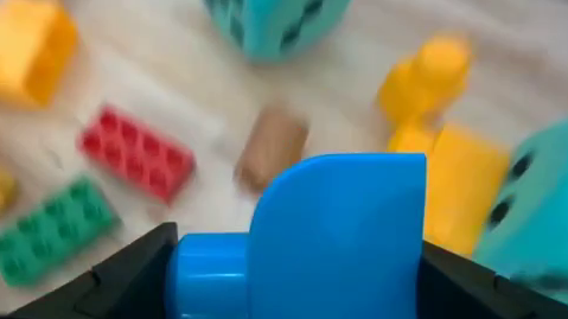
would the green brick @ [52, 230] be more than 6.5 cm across no
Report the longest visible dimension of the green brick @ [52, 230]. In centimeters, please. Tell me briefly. 6.6 cm, roughly.
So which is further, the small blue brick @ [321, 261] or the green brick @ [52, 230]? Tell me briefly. The green brick sits farther back.
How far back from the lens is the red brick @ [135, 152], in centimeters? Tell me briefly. Close to 22.4 cm.
